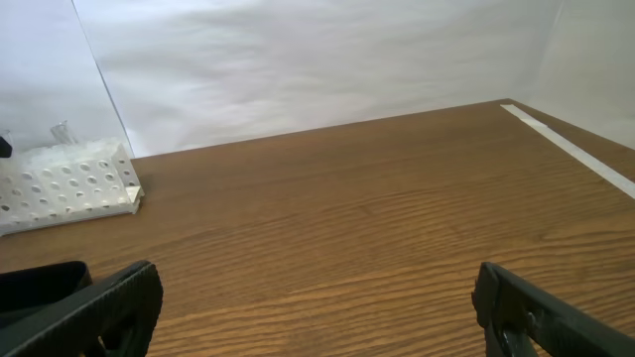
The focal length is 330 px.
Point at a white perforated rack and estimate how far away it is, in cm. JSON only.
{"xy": [66, 182], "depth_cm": 41.7}
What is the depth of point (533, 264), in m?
0.32
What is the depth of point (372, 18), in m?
0.56
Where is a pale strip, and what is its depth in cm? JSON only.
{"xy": [593, 164], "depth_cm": 46.2}
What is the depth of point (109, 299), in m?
0.08
